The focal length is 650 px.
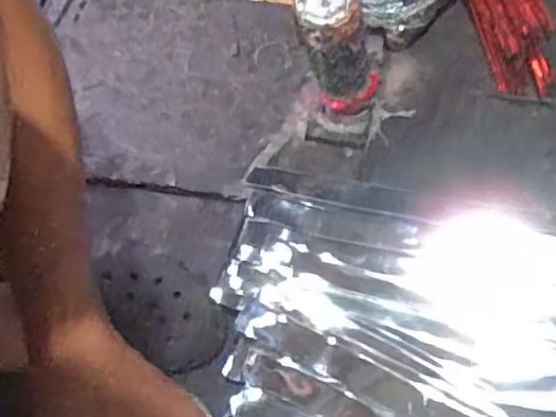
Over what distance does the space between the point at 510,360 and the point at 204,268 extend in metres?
0.272

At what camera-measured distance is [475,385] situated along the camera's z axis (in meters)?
0.512

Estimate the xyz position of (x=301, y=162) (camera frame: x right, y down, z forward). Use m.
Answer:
(0.025, -0.044, 0.629)

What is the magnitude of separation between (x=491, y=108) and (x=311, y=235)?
0.770 feet

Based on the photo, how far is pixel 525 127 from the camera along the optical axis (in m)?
0.626

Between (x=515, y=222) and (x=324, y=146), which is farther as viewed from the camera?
(x=324, y=146)

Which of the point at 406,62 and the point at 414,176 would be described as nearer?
the point at 414,176

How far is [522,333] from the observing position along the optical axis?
0.526m

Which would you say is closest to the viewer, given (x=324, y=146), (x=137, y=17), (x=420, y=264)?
(x=420, y=264)

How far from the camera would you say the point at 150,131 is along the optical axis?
0.670 m

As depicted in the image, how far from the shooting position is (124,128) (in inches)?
26.51

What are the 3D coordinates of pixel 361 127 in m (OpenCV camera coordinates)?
(0.083, -0.079, 0.635)

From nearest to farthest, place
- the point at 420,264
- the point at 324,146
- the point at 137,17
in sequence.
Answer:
the point at 420,264
the point at 324,146
the point at 137,17

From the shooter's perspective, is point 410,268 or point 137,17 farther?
point 137,17

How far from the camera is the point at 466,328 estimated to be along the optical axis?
535mm

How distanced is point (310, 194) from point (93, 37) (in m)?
0.296

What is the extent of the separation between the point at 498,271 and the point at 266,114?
0.900 ft

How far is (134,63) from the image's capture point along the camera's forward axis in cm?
71.3

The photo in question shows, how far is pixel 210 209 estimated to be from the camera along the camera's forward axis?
24.56 inches

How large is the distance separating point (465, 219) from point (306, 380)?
201 millimetres

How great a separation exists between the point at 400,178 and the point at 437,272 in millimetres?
103

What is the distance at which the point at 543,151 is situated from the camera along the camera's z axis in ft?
1.995

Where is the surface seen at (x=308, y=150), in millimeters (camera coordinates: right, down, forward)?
(31, -57, 635)
